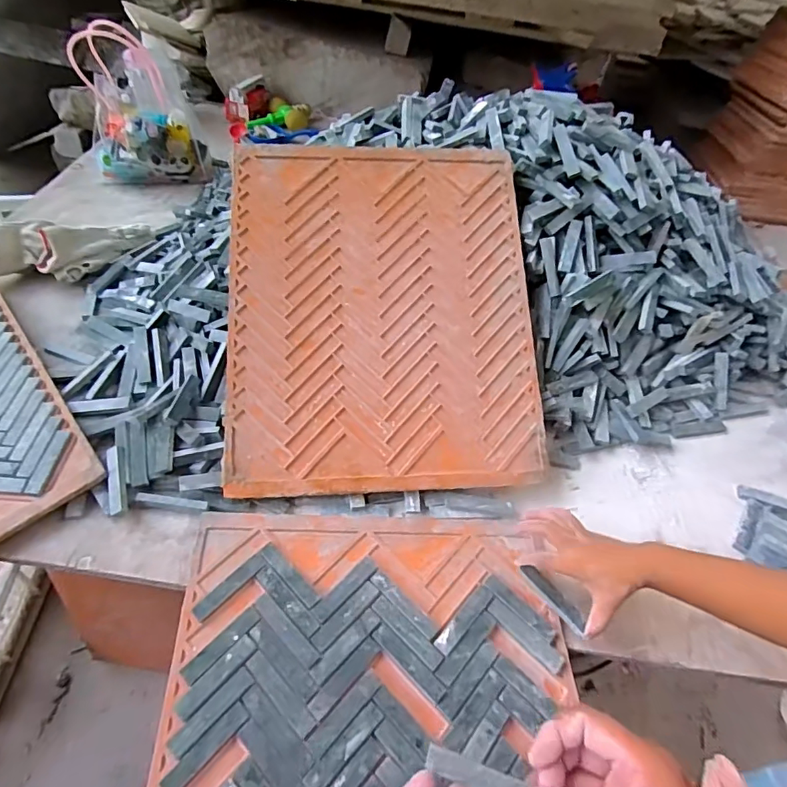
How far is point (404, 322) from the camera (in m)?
0.51
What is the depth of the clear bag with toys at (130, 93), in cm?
76.3
